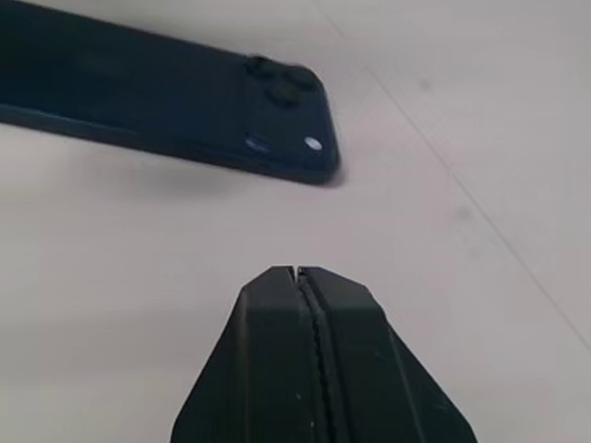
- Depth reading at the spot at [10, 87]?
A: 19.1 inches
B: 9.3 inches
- B
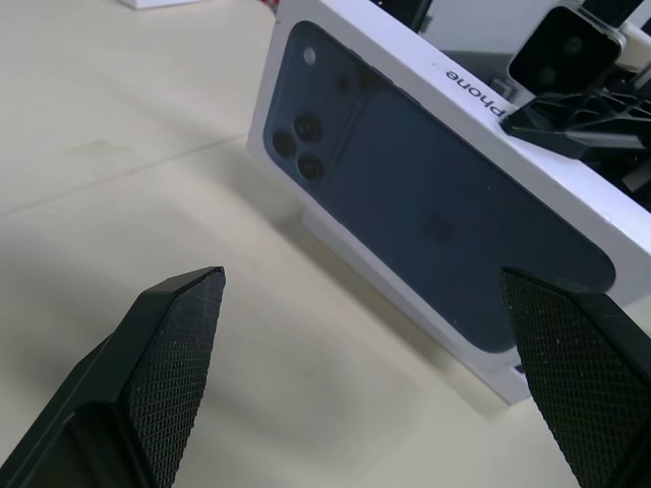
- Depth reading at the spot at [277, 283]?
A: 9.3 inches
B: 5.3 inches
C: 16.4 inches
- A
